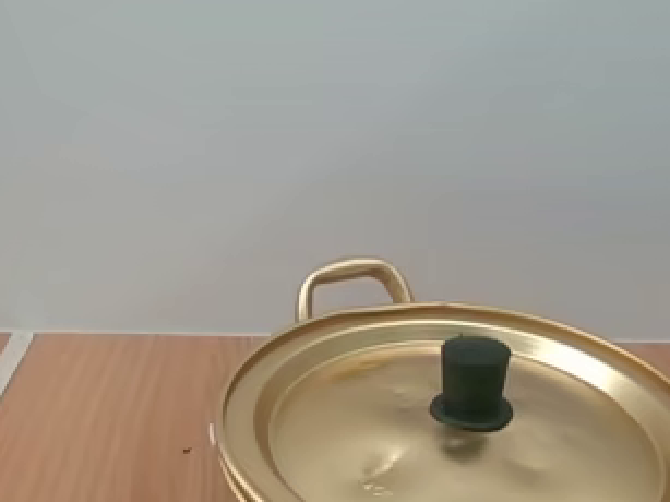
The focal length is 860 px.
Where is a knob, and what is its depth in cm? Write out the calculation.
Position in the image: (474, 383)
Edge pixels: (471, 337), (471, 431)
Apparent span = 431 - 337 = 94 px
True span ≈ 3.1 cm
Depth = focal length * true span / apparent span = 860 * 3.1 / 94 = 28.4 cm
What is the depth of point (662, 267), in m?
0.487
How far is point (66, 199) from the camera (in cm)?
45.5
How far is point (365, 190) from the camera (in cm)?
45.8
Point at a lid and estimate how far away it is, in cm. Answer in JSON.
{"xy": [359, 450], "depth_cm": 27.7}
